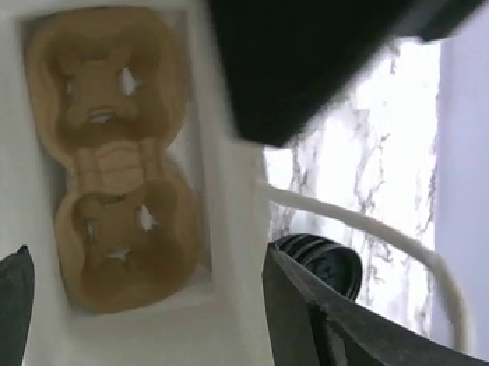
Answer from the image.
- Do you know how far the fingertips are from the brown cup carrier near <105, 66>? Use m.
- around 0.313m
